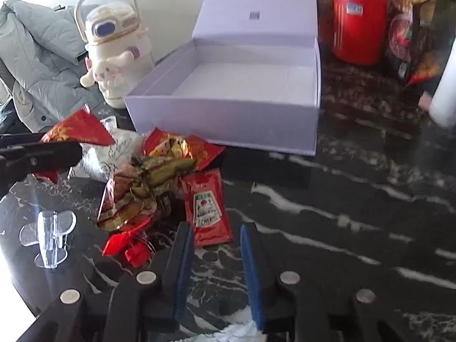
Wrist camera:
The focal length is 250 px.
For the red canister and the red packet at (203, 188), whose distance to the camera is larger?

The red canister

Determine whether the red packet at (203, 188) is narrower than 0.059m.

Yes

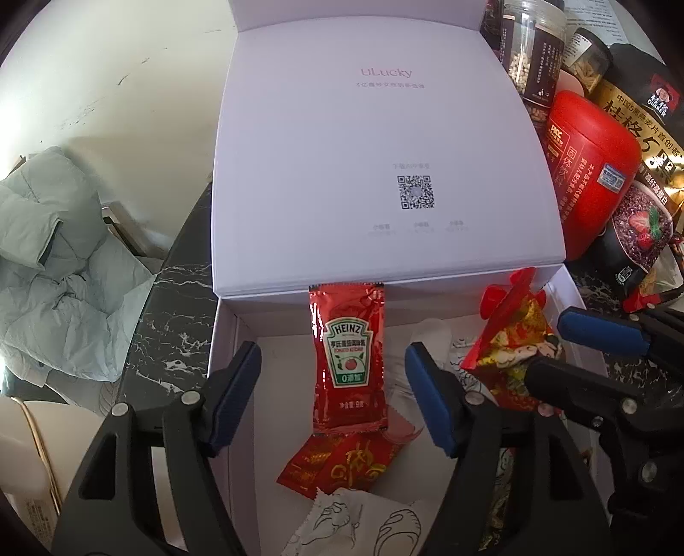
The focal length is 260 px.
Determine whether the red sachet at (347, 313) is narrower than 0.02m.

No

